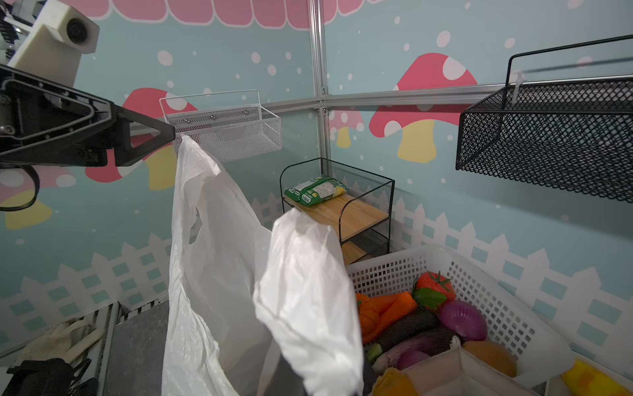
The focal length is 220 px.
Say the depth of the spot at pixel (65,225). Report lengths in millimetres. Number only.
512
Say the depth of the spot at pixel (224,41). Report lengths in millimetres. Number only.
601
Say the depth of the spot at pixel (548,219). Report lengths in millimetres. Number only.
398
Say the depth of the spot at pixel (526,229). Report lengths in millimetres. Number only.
429
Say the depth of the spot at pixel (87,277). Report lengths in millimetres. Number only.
559
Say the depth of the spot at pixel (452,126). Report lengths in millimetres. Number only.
489
